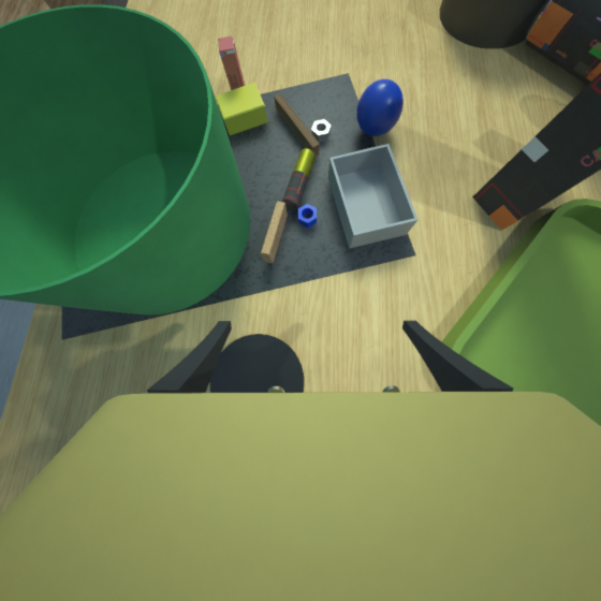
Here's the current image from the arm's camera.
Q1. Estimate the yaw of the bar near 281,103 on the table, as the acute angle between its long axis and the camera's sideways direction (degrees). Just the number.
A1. 59

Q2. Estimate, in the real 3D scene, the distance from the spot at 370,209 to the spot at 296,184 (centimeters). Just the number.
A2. 8.3

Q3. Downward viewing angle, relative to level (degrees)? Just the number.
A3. 77

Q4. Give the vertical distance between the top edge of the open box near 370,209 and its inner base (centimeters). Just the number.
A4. 2.5

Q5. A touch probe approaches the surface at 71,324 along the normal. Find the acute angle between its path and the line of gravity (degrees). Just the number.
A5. 0

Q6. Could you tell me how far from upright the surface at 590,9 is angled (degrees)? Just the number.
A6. 33

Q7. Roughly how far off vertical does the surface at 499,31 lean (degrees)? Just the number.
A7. 3

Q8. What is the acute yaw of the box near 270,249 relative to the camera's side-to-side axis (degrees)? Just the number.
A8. 76

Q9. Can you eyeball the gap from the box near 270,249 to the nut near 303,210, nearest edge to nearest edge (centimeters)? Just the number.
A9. 1.2

